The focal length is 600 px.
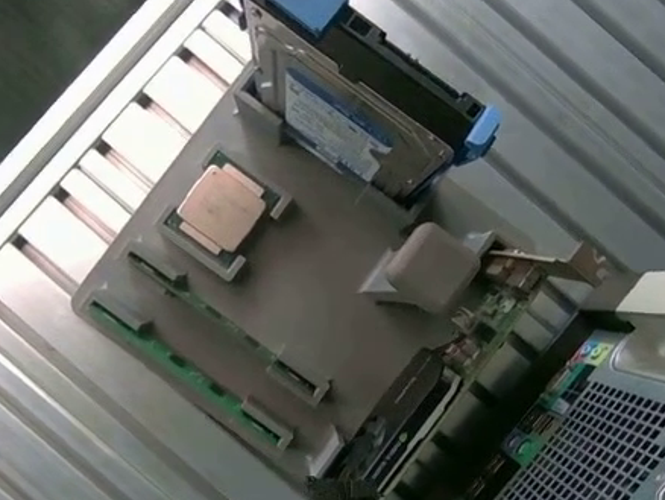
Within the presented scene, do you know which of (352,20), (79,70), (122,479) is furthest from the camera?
(79,70)

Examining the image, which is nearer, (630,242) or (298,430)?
(298,430)

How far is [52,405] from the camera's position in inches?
14.45

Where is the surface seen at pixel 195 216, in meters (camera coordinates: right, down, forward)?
(-0.082, -0.020, 0.356)

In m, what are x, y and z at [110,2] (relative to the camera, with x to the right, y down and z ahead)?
(-0.467, -0.519, 1.254)

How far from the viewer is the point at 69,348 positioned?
0.37m

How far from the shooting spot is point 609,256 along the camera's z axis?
397 mm

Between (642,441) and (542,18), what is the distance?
0.910 ft

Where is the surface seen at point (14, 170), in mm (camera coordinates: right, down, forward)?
(-203, -50, 375)

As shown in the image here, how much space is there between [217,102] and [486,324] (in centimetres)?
21.1

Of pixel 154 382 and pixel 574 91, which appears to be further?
pixel 574 91

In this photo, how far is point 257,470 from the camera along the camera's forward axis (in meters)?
0.37

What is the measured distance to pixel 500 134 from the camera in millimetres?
398

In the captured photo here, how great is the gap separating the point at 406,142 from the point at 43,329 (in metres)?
0.26

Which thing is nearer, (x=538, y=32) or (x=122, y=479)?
(x=122, y=479)

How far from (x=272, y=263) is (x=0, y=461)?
0.21m

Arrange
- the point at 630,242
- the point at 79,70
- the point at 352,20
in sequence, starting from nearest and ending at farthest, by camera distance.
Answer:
the point at 352,20
the point at 630,242
the point at 79,70

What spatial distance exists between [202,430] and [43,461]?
0.337ft

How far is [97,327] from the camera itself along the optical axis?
366mm

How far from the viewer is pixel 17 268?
0.37 meters

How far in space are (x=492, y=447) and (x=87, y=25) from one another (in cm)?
122.9

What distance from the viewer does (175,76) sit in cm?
38.5

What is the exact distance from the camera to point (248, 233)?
0.36 meters
